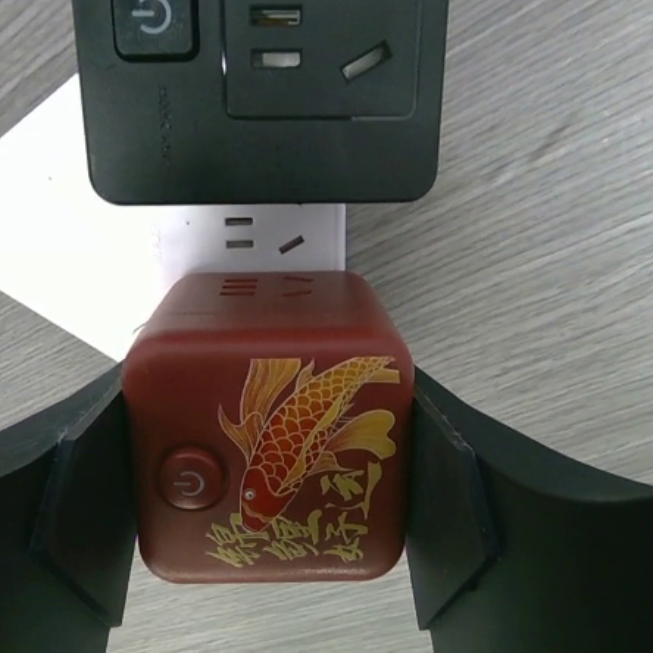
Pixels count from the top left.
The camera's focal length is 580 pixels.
Before I do anything, I need to know how wide the red plug located at x=269, y=380 is. (in centimeters) Round it. Number only.
5
From the red plug located at x=269, y=380, how far is the black adapter located at x=253, y=75? (in centimeters) Round it. Number only.
5
How far away from the viewer does the black adapter located at x=253, y=75 sit? (in centimeters) Round it. Number only.
9
